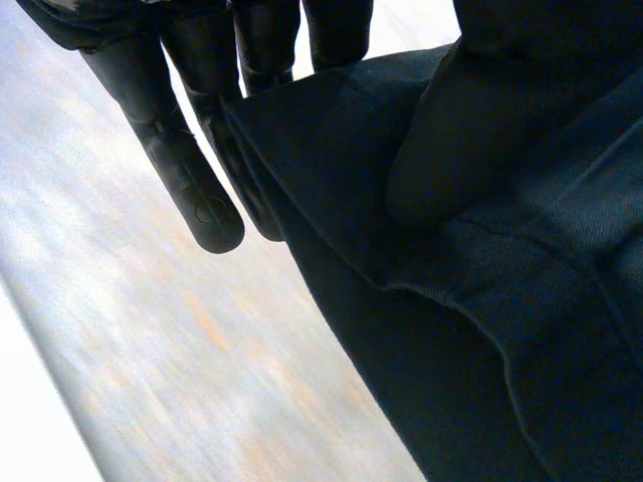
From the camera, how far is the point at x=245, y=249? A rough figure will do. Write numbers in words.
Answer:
fifty-six centimetres
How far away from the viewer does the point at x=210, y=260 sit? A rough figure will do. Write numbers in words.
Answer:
fifty-six centimetres
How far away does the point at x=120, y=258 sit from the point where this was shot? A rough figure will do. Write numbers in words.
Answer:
fifty-eight centimetres
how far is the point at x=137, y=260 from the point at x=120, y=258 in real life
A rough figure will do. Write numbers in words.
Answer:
three centimetres
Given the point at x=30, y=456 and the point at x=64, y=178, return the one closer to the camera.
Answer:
the point at x=30, y=456
